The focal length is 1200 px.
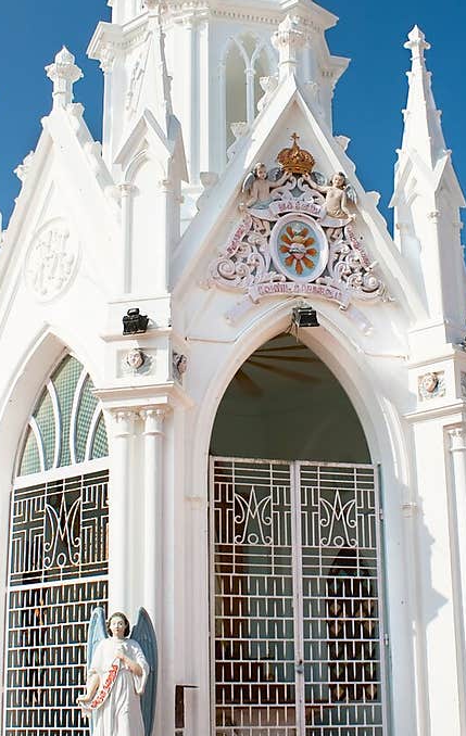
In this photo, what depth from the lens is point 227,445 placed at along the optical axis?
14.9m

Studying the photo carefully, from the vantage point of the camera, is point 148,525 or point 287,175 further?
point 287,175

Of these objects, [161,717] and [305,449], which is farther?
[305,449]

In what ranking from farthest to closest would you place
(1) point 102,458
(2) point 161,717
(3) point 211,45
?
(3) point 211,45 → (1) point 102,458 → (2) point 161,717

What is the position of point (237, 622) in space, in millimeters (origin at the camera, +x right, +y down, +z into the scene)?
(48, 2786, 13105)

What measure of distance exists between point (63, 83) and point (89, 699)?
6530mm

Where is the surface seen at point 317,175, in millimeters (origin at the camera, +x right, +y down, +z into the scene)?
(821, -1869, 11598)

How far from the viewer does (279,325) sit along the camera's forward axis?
1111 centimetres

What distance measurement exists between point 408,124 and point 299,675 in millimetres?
5541

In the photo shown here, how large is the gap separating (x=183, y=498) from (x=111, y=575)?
2.84 ft

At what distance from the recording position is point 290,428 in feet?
48.6

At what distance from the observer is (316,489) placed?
1102cm

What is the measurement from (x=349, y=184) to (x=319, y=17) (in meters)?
4.44

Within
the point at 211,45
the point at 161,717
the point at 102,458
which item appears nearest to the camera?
the point at 161,717

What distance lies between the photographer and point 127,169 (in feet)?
35.3

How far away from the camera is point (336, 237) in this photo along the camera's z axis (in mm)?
11486

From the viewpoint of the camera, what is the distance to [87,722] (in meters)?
10.4

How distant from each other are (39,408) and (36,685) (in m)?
2.68

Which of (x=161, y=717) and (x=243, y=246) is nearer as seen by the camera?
(x=161, y=717)

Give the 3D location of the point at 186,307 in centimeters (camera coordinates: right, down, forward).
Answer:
(-42, -54, 1068)

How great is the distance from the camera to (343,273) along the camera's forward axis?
11.4 metres

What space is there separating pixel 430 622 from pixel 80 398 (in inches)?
151

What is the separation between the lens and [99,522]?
10860mm
